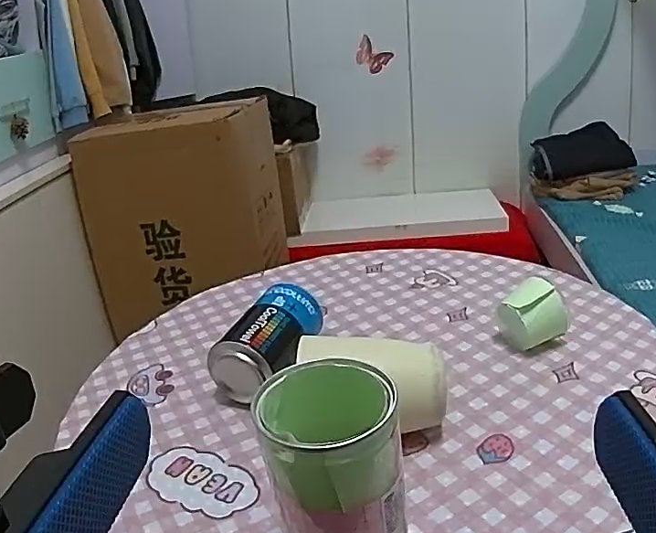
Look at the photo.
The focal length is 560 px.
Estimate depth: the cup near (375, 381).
10.5in.
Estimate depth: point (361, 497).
9.6in.
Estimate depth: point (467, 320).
21.9in.
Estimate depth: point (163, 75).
69.9in.
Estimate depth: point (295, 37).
69.6in.
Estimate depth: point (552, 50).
66.9in.
